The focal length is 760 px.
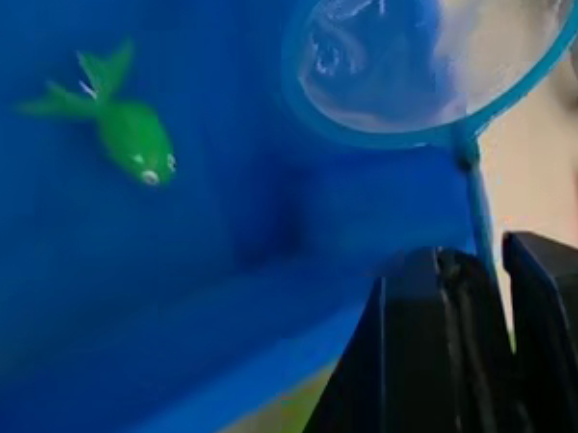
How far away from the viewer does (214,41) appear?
26.4 centimetres

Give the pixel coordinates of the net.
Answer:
[436, 20]

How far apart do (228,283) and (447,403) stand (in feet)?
0.63

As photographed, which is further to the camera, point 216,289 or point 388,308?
point 216,289

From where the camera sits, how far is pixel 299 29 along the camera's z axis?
0.19m

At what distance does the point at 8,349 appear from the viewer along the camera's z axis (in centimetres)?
21.0

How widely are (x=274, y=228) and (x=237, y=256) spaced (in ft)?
0.06

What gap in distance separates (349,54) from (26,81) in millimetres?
95

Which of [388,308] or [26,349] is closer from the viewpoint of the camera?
[388,308]

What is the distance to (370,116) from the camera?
0.17 m

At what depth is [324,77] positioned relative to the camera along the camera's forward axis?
18.1 centimetres

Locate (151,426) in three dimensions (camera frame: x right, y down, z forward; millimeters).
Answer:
(-26, 40, 149)

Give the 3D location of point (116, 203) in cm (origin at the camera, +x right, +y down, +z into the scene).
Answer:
(-5.0, -0.4, 23.3)

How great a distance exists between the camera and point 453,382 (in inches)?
2.49

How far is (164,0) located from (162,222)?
0.07m

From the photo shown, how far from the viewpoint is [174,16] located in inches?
10.08

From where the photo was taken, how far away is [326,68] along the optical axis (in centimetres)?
18.2
